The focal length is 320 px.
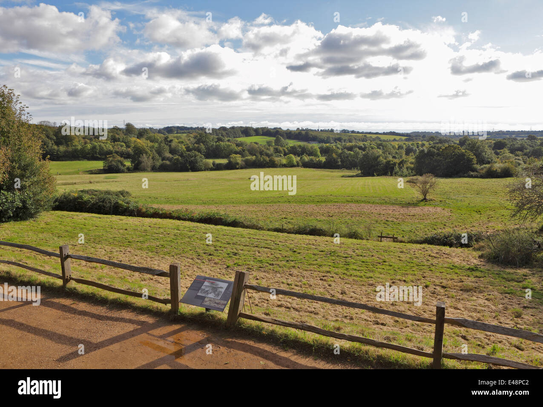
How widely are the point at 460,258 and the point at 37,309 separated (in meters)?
22.3

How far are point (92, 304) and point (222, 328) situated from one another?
13.3 ft

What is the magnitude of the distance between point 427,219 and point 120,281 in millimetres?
35242

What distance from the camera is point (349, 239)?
26.3m

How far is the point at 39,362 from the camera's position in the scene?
640 cm

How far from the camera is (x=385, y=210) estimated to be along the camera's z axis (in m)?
43.1

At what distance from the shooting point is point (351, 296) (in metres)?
13.9

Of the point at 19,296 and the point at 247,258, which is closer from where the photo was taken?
the point at 19,296

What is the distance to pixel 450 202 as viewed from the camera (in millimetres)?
48279

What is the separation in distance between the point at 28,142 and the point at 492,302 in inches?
1352

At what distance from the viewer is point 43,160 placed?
99.2ft

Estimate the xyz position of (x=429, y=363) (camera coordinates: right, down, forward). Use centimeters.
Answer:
(321, 327, 652)

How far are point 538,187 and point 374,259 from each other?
10.8 m

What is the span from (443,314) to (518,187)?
19.0m

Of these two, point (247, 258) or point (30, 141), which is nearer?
point (247, 258)

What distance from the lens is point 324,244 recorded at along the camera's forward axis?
2399 centimetres

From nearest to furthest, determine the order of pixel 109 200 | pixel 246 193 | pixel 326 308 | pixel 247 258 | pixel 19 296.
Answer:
pixel 19 296, pixel 326 308, pixel 247 258, pixel 109 200, pixel 246 193

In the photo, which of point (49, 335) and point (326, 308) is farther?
point (326, 308)

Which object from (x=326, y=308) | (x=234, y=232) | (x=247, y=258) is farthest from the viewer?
(x=234, y=232)

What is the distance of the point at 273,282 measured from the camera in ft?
50.2

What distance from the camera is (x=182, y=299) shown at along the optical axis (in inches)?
320

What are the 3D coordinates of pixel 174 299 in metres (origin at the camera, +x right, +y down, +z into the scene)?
(-2.51, 2.48, 8.35)

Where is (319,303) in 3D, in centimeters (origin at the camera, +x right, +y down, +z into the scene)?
(190, 395, 1268)
